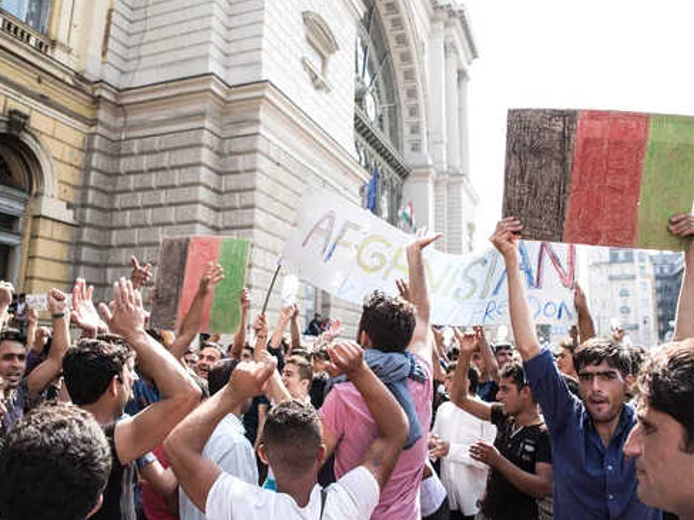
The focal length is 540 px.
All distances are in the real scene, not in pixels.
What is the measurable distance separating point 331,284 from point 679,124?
327cm

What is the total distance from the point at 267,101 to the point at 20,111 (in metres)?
5.07

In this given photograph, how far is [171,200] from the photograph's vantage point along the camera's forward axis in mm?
12393

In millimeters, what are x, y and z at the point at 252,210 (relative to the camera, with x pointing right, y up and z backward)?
(-2098, 1116, -12107)

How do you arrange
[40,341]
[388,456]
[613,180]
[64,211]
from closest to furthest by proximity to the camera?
[388,456], [613,180], [40,341], [64,211]

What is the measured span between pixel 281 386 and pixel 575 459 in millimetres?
1459

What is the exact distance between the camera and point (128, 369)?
2.64 metres

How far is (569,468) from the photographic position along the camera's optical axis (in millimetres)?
2294

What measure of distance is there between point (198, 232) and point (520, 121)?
9801 millimetres

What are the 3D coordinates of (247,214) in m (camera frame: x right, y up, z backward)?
(-2.24, 1.03, -12.17)

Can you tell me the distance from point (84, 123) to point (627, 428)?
13400 mm

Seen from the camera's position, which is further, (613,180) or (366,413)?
(613,180)

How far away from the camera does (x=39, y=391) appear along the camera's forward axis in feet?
11.4

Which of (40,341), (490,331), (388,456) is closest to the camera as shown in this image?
(388,456)

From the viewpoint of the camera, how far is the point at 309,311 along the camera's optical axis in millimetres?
15251

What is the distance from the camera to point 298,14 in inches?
573

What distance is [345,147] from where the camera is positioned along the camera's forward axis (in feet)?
54.3

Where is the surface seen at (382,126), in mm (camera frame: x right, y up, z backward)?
(2085, 7818, -31464)

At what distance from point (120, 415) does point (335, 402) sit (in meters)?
0.98

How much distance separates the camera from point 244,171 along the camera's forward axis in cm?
1244

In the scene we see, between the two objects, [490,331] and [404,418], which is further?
[490,331]

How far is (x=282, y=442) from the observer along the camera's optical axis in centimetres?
190

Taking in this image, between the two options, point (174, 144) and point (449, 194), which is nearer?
point (174, 144)
